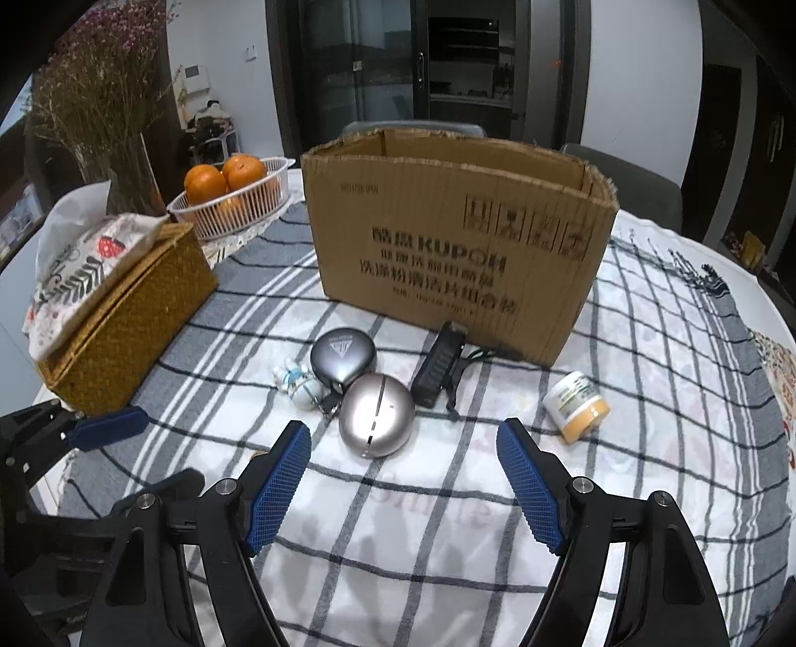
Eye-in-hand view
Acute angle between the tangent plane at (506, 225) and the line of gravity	1 deg
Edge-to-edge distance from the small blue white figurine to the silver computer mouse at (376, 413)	2.4 centimetres
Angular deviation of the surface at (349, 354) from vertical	80 deg
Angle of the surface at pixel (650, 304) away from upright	90 deg
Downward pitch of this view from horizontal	45 deg
